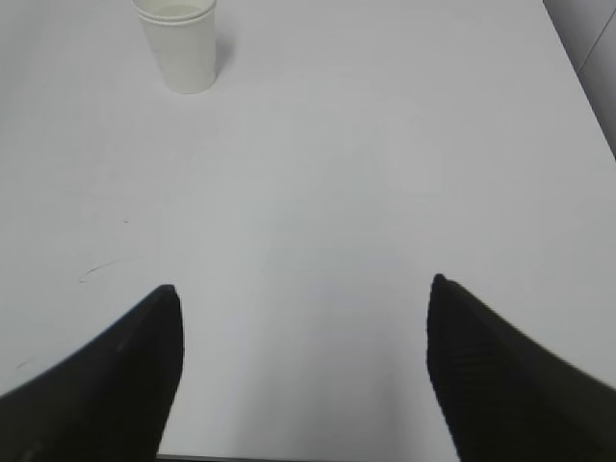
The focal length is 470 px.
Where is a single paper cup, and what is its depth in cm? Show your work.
Pixel: (181, 43)
Opposite edges: (150, 47), (216, 47)
Span in the image = 216 - 150 = 66 px
Physical span ~ 6.2 cm
Depth = focal length * physical span / span in the image = 470 * 6.2 / 66 = 44.2 cm
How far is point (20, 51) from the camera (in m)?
0.492
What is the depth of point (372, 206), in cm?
40.6
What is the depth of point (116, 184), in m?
0.401
